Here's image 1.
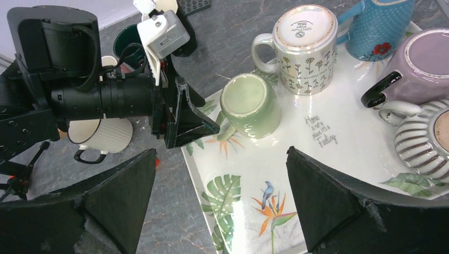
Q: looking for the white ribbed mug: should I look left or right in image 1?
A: left
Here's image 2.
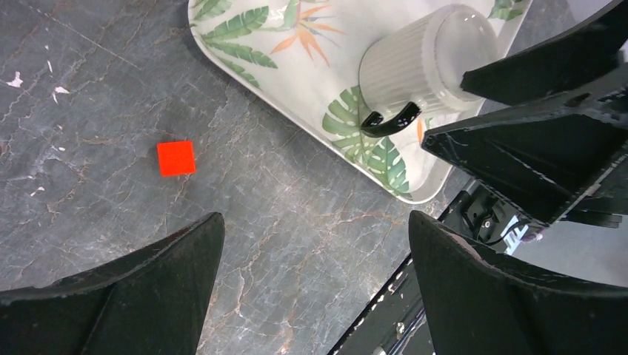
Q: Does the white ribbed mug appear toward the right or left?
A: right
